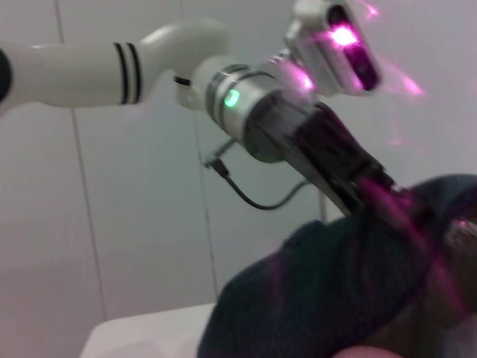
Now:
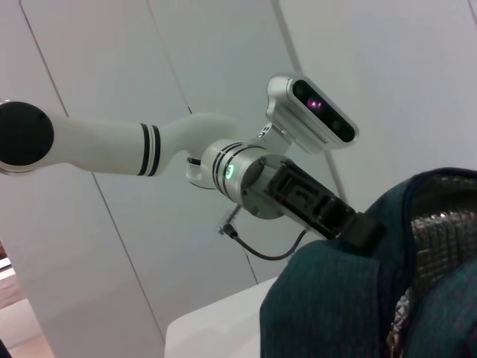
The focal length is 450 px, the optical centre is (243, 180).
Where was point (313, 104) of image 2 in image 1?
moved
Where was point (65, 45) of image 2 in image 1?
out of view
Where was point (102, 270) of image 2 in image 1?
[58, 239]
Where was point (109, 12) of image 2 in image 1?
out of view
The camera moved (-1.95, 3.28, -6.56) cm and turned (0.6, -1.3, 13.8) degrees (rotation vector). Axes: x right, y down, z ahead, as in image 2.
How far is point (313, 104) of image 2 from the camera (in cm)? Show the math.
Match in image 1: it moved, so can't triangulate
Estimated depth: about 40.4 cm
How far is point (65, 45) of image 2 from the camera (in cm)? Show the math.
Match in image 1: out of view, so can't triangulate
Estimated depth: about 138.7 cm
